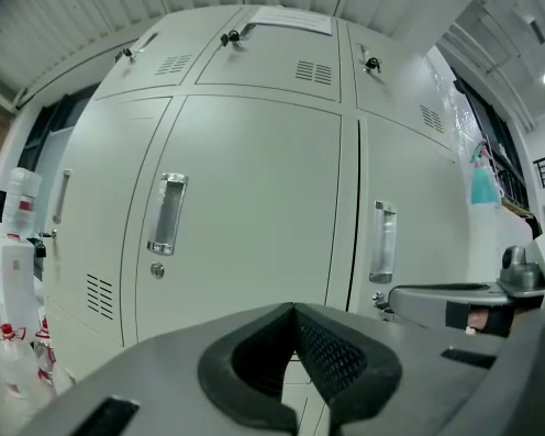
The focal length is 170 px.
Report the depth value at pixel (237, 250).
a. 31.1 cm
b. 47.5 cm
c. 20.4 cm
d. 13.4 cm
c
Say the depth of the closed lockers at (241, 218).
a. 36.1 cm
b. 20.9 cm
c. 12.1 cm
b
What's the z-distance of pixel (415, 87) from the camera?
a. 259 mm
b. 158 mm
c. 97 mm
a
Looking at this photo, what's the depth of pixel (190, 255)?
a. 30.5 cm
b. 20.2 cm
b
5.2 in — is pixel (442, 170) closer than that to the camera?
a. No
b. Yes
a
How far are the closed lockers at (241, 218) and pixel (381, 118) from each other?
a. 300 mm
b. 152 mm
a
